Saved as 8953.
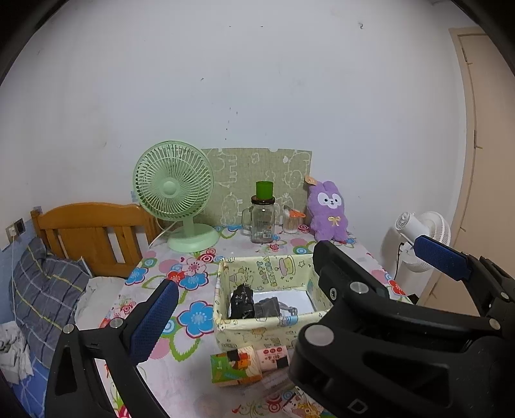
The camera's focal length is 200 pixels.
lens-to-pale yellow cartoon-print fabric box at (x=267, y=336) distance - 10 inches
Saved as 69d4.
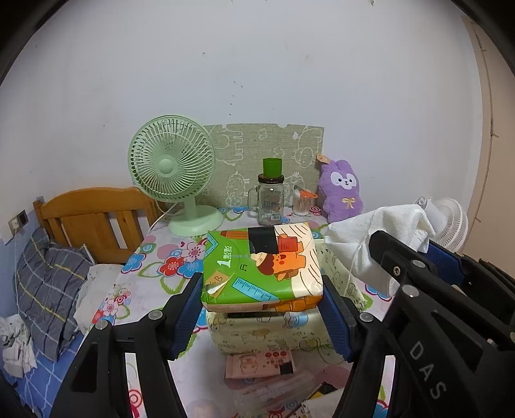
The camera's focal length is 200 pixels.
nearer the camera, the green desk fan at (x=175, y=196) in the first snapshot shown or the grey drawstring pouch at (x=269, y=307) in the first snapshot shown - the grey drawstring pouch
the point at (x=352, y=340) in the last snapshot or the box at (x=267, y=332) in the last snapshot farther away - the box at (x=267, y=332) in the last snapshot
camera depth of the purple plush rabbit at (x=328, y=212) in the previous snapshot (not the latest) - 25 inches
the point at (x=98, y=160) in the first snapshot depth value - 22 inches
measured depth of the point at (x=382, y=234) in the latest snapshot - 4 inches
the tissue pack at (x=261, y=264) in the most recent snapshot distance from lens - 4 inches
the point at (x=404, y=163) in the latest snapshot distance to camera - 25 inches
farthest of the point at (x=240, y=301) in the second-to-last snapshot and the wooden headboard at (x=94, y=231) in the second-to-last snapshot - the wooden headboard at (x=94, y=231) in the second-to-last snapshot
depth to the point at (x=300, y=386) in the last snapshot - 8 inches
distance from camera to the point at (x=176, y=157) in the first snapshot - 16 inches
